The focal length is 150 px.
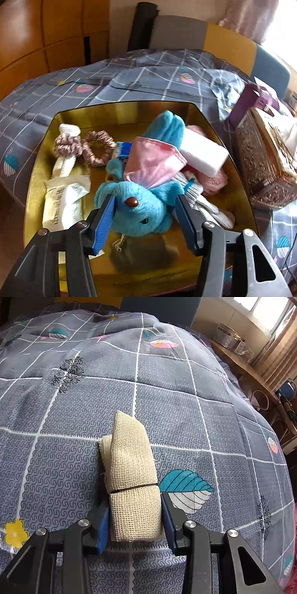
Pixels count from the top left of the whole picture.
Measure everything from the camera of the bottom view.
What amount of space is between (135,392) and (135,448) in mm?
114

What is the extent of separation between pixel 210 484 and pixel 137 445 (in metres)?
0.10

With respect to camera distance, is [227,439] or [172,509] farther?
[227,439]

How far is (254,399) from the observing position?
72.3 centimetres

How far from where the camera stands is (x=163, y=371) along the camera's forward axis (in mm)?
238

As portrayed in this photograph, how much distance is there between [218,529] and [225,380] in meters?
0.46

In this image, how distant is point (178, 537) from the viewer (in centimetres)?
6.7

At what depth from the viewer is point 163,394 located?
0.683 ft

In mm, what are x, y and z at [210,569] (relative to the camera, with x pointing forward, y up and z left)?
(41, -52, -28)

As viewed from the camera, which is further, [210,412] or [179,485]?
[210,412]

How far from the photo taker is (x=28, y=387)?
0.476 ft

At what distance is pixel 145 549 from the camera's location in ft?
0.33

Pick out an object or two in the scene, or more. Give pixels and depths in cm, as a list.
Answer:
- folded beige burlap cloth [130,467]: 10.3 cm
- grey checked bedspread [185,398]: 22.0 cm

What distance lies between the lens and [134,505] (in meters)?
0.09

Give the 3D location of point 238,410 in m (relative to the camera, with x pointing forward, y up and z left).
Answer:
(0.279, 0.084, -0.207)

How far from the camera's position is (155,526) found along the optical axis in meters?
0.09

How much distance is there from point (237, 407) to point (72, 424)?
33.0 cm

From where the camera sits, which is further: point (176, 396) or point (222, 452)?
point (176, 396)
